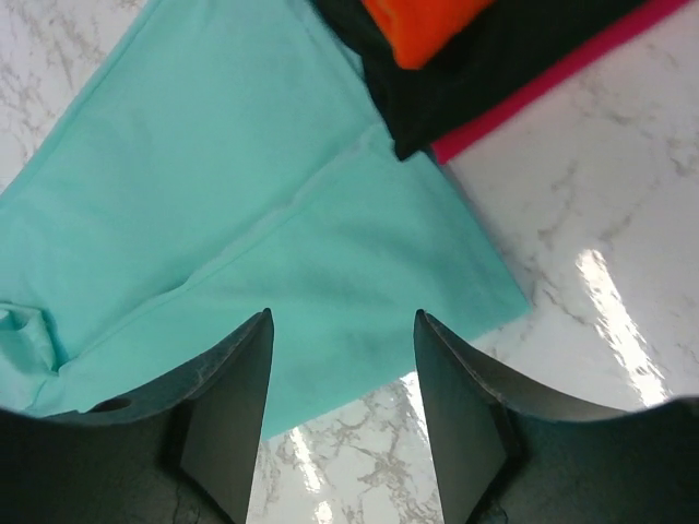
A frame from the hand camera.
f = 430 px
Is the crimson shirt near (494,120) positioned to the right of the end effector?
yes

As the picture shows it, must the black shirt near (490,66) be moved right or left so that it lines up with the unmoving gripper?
left

